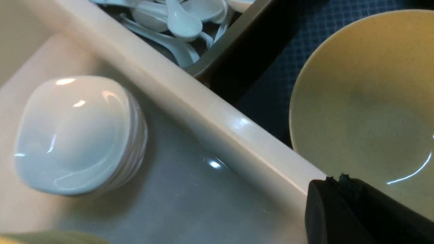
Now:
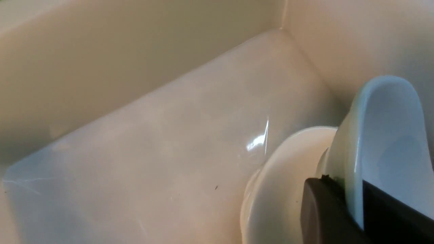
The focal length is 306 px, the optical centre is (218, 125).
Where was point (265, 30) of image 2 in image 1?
[48, 36]
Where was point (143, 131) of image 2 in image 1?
out of view
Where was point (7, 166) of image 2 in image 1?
out of view
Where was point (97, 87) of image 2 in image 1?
out of view
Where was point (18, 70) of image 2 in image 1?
out of view
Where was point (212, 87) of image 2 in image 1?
[21, 88]
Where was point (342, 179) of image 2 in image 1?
on the gripper
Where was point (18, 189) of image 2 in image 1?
out of view
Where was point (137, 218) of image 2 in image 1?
out of view
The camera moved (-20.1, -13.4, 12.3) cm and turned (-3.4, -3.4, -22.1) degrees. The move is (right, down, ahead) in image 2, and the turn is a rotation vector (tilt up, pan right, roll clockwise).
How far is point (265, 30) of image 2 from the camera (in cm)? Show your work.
In image 1: (48, 36)
Lens distortion: small
Without the rotation = (48, 36) rotated by (3.4, 3.4, 22.1) degrees = (115, -35)
Disparity in x = 115 − 265 = -150 px
Pixels from centre = 115 − 218 = -103 px
Depth = (focal length × move right − pixels from centre × move ahead) ÷ disparity = (306 × (-20.1) − (-103) × 12.3) ÷ (-150) = (-6150.6 − (-1266.9)) ÷ (-150) = -4883.7 ÷ (-150) = 32.6 cm
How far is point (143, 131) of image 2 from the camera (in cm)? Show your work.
In image 1: out of view, so can't triangulate
Depth ≈ 31.2 cm
